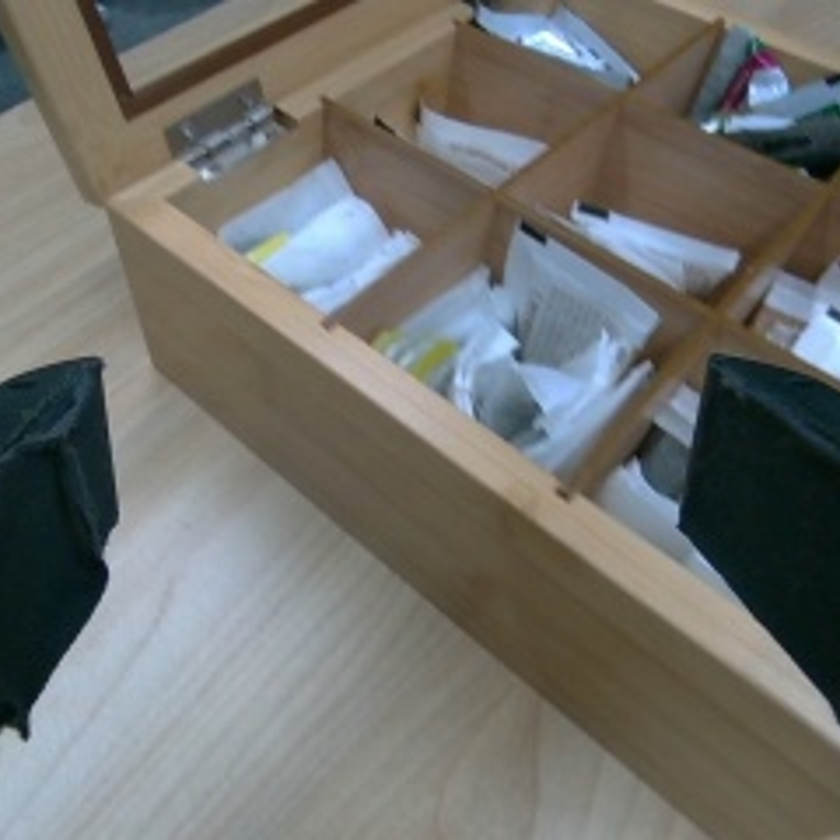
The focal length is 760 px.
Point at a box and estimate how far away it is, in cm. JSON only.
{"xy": [631, 642], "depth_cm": 15.9}
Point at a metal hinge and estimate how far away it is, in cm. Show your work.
Position in the image: (232, 127)
Edge pixels: (208, 107), (240, 157)
Size in the image = sqrt((240 - 208)**2 + (157 - 107)**2) = 59 px
True size ~ 1.8 cm
Distance from the camera = focal length * true size / size in the image = 760 * 1.8 / 59 = 23.2 cm
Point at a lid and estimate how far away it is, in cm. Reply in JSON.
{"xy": [110, 96], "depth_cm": 20.8}
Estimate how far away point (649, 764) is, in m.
0.188
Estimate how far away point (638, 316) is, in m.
0.199
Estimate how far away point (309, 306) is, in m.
0.191
